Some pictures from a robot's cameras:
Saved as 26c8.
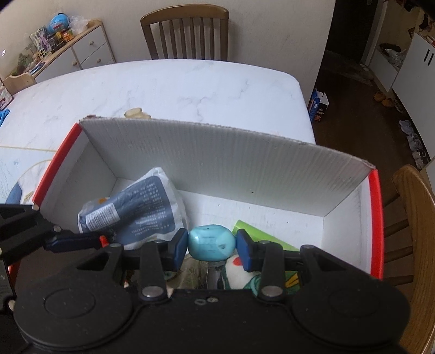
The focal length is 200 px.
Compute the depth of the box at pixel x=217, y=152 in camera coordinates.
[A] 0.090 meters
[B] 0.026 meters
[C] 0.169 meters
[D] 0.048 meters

[C]

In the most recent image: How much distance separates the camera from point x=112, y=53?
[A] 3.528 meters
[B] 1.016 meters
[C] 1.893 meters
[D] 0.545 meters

[B]

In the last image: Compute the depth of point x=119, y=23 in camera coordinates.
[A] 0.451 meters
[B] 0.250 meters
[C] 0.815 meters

[C]

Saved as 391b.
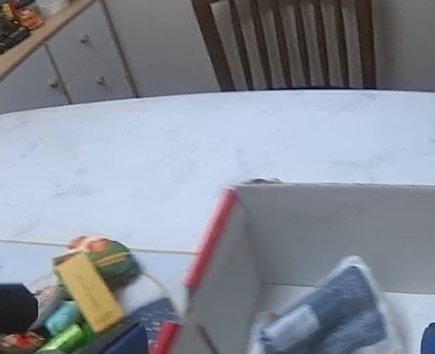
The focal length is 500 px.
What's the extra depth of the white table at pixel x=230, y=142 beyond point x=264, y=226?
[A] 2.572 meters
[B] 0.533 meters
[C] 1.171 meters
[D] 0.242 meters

[D]

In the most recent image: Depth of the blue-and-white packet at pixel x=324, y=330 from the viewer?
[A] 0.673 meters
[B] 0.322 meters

[B]

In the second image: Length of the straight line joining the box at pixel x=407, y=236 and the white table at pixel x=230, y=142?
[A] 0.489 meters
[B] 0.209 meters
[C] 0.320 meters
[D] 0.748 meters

[C]

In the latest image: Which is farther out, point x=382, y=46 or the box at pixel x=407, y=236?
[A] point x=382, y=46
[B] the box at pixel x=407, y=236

[A]

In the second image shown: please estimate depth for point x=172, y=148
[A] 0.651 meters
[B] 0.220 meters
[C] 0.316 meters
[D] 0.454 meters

[A]

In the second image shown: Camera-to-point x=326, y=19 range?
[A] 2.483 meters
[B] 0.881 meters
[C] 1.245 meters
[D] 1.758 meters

[C]

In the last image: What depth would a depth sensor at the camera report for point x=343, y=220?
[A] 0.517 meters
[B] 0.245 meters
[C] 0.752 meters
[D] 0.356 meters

[D]

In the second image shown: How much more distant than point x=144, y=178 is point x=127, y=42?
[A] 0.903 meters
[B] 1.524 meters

[A]

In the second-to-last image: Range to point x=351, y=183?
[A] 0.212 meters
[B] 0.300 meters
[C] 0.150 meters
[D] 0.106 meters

[C]

